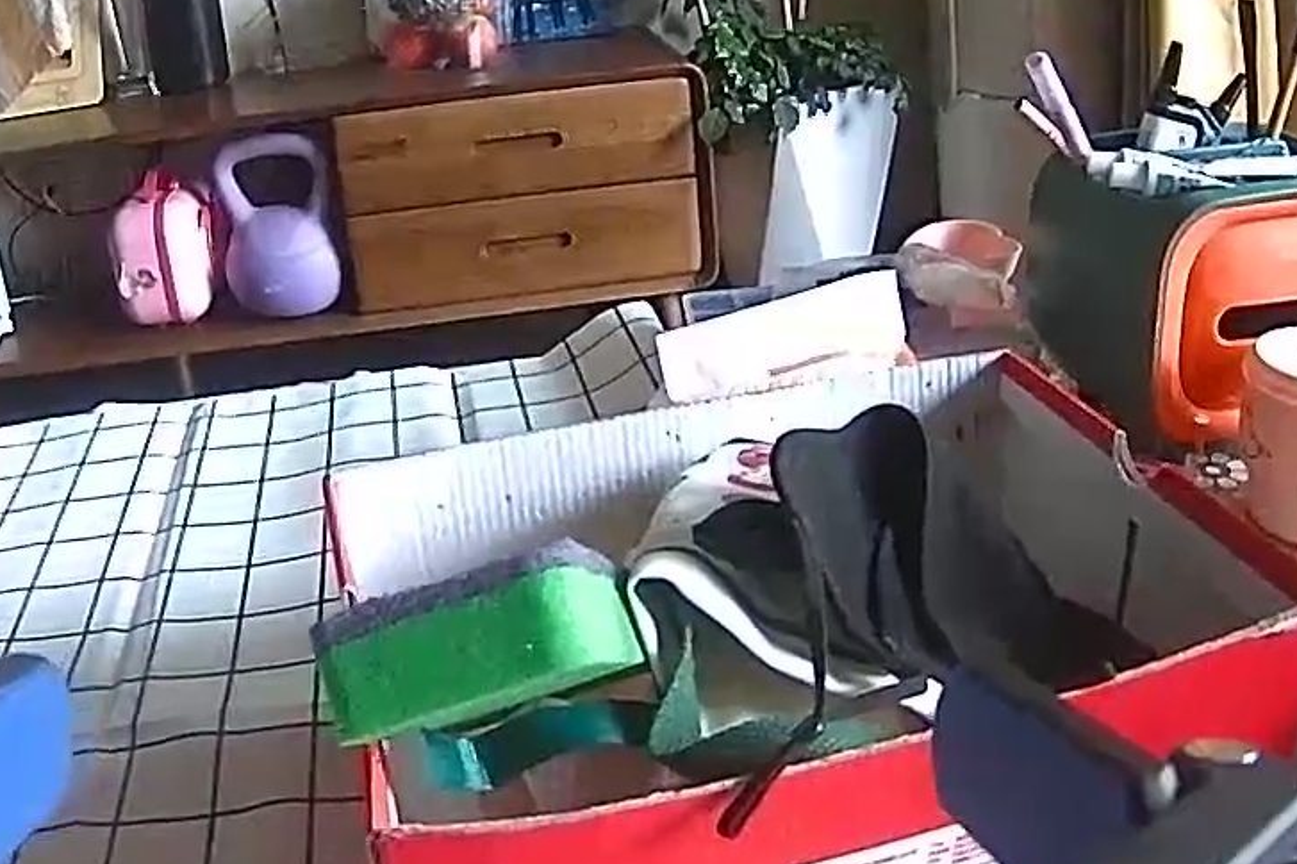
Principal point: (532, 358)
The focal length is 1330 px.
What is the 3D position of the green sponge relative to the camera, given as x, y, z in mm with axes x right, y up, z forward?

(-9, -63, 287)

